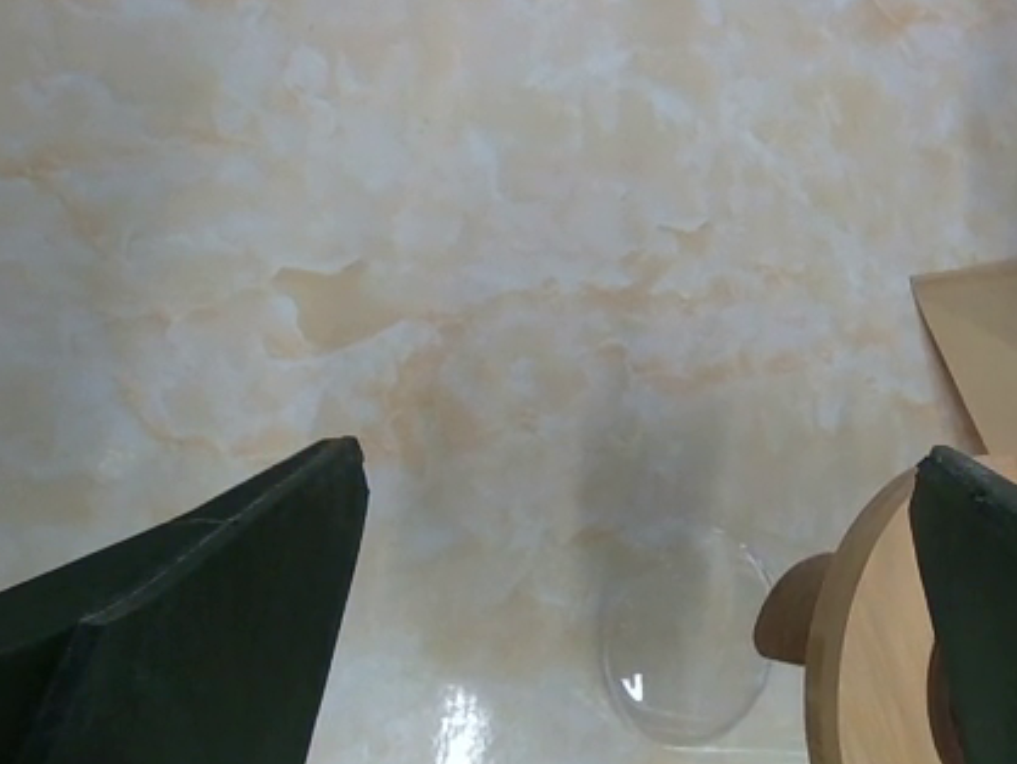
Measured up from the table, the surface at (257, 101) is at 0.000 m.
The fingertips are 0.184 m off the table.
